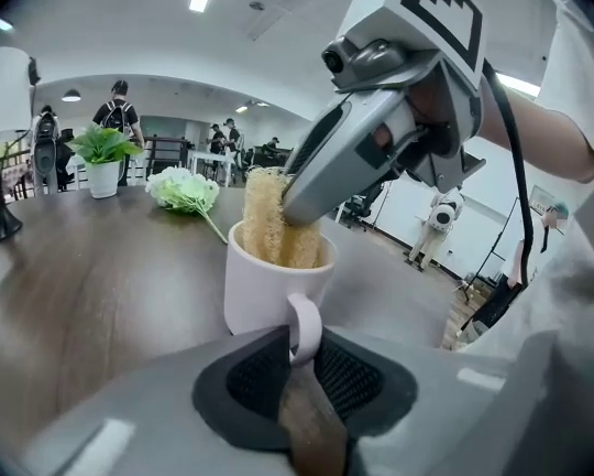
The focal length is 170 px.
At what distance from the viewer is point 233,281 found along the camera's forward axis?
0.386 ft

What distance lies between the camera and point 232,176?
3.668m

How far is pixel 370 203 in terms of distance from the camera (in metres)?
3.083

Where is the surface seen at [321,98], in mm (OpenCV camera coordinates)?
(621, -3581, 3544)

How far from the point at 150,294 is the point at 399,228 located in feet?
13.146

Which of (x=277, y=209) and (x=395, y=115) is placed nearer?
(x=395, y=115)

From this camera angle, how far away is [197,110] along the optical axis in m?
3.269

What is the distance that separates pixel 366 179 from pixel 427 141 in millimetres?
59

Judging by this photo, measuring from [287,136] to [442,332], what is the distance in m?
5.005

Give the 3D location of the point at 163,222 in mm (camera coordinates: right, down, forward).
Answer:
(-262, -33, 275)

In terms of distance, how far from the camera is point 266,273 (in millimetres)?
108

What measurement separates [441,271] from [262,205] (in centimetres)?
406.7

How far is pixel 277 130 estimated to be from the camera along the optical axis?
4.237m

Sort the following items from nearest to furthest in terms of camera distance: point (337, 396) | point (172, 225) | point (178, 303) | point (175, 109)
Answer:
point (337, 396) → point (178, 303) → point (172, 225) → point (175, 109)

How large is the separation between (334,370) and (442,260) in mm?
4040

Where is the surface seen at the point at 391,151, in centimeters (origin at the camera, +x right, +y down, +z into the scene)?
(5.4, -5.0, 8.3)

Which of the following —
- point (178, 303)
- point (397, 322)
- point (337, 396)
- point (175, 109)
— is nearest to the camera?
point (337, 396)

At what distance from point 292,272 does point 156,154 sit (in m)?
4.335

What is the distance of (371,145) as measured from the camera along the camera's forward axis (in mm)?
75

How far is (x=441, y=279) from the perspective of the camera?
238.3cm

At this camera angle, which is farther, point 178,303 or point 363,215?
point 363,215

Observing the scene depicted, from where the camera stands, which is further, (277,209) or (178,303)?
(178,303)

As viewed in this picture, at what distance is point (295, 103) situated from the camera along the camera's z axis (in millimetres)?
3342
